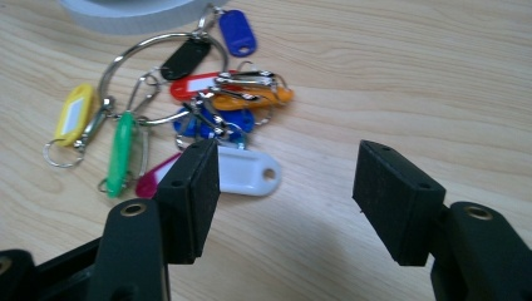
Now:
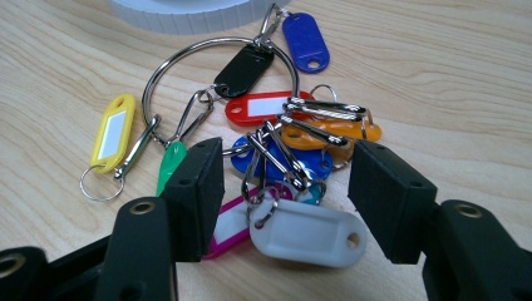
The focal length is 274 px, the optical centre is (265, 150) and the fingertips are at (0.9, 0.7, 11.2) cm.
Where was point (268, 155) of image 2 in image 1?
[200, 117]
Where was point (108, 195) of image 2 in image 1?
[69, 162]
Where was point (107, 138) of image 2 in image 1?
[68, 120]
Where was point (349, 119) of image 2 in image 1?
[265, 84]
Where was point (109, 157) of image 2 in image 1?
[70, 133]
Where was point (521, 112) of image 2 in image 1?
[407, 73]
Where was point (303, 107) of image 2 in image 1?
[229, 79]
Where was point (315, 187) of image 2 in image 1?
[240, 139]
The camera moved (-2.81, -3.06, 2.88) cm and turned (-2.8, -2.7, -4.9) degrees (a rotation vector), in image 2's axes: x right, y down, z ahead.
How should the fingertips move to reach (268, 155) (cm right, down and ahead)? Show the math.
In image 1: (200, 117)
Lens distortion: small
Corrected for the turn = (200, 117) rotated by (2.8, 2.7, 4.9) degrees = (217, 99)
Disparity in y = 99 − 155 = -56 px
Pixels from centre = 99 − 150 = -51 px
Depth = (focal length × move down − pixels from centre × move ahead) ÷ disparity = (274 × (-3.06) − (-51) × 2.88) ÷ (-56) = (-838.44 − (-146.88)) ÷ (-56) = -691.56 ÷ (-56) = 12.3 cm
Right of the camera = (x − centre x) × depth ÷ focal length = (268 − 265) × 12.3 ÷ 274 = 0.1 cm
Down from the camera = (y − centre y) × depth ÷ focal length = (155 − 150) × 12.3 ÷ 274 = 0.2 cm
Offset = (right, down, depth) − fingertips = (0.1, 0.2, 12.3) − (0.9, 0.7, 11.2) = (-0.8, -0.5, 1.1) cm
Between the fingers? maybe
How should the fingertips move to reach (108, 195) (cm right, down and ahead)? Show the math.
In image 1: (69, 162)
Lens distortion: small
Corrected for the turn = (69, 162) rotated by (2.8, 2.7, 4.9) degrees = (88, 133)
Disparity in y = 133 − 195 = -62 px
Pixels from centre = 133 − 150 = -17 px
Depth = (focal length × move down − pixels from centre × move ahead) ÷ disparity = (274 × (-3.06) − (-17) × 2.88) ÷ (-62) = (-838.44 − (-48.96)) ÷ (-62) = -789.48 ÷ (-62) = 12.7 cm
Right of the camera = (x − centre x) × depth ÷ focal length = (108 − 265) × 12.7 ÷ 274 = -7.3 cm
Down from the camera = (y − centre y) × depth ÷ focal length = (195 − 150) × 12.7 ÷ 274 = 2.1 cm
Offset = (right, down, depth) − fingertips = (-7.3, 2.1, 12.7) − (0.9, 0.7, 11.2) = (-8.2, 1.4, 1.5) cm
Between the fingers? no
